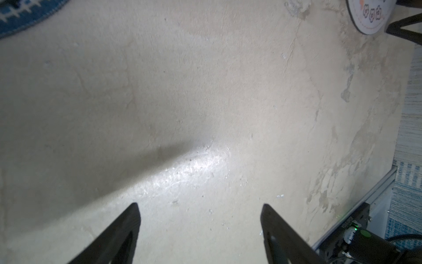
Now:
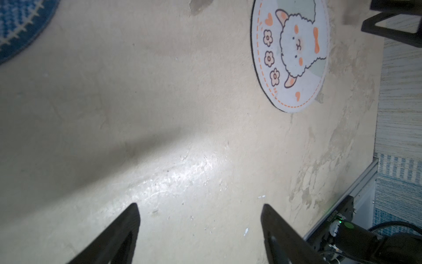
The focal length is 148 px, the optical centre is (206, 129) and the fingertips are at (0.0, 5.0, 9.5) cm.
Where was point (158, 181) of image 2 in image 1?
[180, 169]
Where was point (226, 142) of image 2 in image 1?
[250, 135]
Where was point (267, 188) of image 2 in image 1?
[286, 188]
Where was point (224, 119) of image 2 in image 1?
[249, 110]
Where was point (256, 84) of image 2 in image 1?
[284, 75]
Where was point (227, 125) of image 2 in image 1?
[252, 116]
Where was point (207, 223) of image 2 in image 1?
[224, 219]
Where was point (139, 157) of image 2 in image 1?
[163, 142]
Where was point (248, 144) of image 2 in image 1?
[272, 139]
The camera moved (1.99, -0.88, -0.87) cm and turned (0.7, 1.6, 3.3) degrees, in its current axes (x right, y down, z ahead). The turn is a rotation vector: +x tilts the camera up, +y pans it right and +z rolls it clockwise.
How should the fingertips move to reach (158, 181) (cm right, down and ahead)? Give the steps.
Match in image 1: (180, 169)
Lens distortion: small
Without the rotation = (180, 169) rotated by (-0.7, -1.6, -3.3) degrees = (178, 173)
Disparity in x = 178 - 158 = 20 px
Pixels from centre = 178 - 206 = -28 px
Depth = (focal length · move right - pixels from centre · move ahead) / disparity = (148 · 1.99 - (-28) · (-0.87)) / 20 = (294.52 - 24.36) / 20 = 270.16 / 20 = 13.5 cm
Right of the camera ≈ -4.5 cm
Down from the camera ≈ 4.5 cm
Offset = (right, down, depth) - fingertips = (-4.5, 4.5, 13.5) - (0.0, 5.0, 9.5) = (-4.5, -0.5, 4.0) cm
Between the fingers? no
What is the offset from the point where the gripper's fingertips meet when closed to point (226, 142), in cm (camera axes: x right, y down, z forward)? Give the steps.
Match in image 1: (250, 135)
Lens distortion: small
Without the rotation = (250, 135) rotated by (-0.7, -1.6, -3.3) degrees = (246, 134)
Disparity in x = 246 - 226 = 20 px
Pixels from centre = 246 - 206 = 40 px
Depth = (focal length · move right - pixels from centre · move ahead) / disparity = (148 · 1.99 - 40 · (-0.87)) / 20 = (294.52 - (-34.8)) / 20 = 329.32 / 20 = 16.5 cm
Right of the camera = (x - centre x) · depth / focal length = (226 - 206) · 16.5 / 148 = 2.2 cm
Down from the camera = (y - centre y) · depth / focal length = (142 - 129) · 16.5 / 148 = 1.4 cm
Offset = (right, down, depth) - fingertips = (2.2, 1.4, 16.5) - (0.0, 5.0, 9.5) = (2.2, -3.6, 7.0) cm
Between the fingers? no
